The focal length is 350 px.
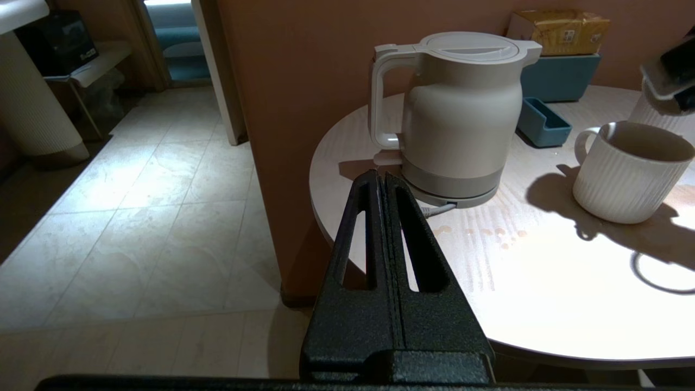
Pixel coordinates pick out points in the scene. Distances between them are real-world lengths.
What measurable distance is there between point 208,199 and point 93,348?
690 mm

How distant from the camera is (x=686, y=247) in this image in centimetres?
39.5

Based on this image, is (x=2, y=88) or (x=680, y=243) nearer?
(x=680, y=243)

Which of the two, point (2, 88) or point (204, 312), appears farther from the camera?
point (2, 88)

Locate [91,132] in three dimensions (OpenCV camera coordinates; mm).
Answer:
(-1396, -370, 1898)

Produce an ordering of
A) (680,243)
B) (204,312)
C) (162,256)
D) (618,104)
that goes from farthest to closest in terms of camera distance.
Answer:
(162,256) → (204,312) → (618,104) → (680,243)

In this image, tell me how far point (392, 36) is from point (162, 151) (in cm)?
156.3

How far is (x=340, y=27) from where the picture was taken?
0.664 meters

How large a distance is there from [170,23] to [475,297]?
285.3 centimetres

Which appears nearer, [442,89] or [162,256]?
[442,89]

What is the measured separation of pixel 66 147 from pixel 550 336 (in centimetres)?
208.0

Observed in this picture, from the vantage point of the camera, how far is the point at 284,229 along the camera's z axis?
996 mm

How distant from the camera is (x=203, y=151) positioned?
184.0 centimetres

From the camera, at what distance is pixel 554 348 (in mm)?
306

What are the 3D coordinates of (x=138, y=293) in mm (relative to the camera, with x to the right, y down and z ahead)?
(-716, 322, 1198)

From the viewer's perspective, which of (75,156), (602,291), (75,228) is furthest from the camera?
(75,156)

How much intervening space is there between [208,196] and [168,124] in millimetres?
786

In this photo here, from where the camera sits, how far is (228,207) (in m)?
1.509

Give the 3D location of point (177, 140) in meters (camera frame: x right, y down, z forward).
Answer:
(-0.926, -0.325, 1.909)

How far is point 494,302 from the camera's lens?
34.8cm

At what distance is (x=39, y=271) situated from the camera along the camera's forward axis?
1.281m

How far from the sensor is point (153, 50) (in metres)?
2.226

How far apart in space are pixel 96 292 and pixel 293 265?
2.366 feet
